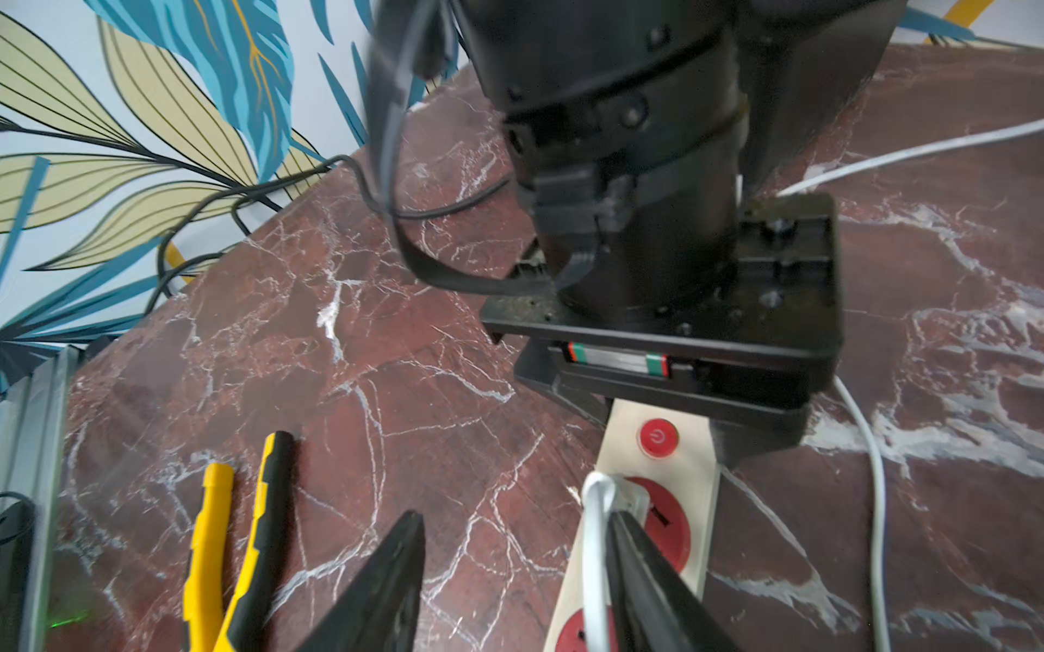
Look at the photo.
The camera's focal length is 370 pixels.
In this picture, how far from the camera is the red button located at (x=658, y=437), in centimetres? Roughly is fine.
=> The red button located at (x=658, y=437) has a depth from the camera of 16 cm.
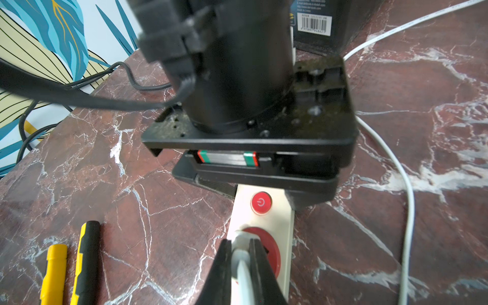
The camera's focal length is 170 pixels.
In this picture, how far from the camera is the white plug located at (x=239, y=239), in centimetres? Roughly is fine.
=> The white plug located at (x=239, y=239) has a depth from the camera of 10 cm.
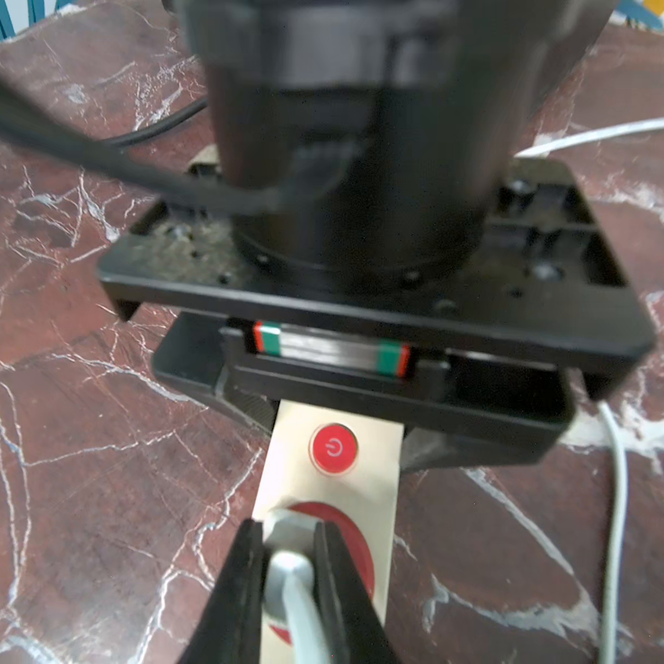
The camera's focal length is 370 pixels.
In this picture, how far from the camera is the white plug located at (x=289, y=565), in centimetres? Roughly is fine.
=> The white plug located at (x=289, y=565) has a depth from the camera of 8 cm.
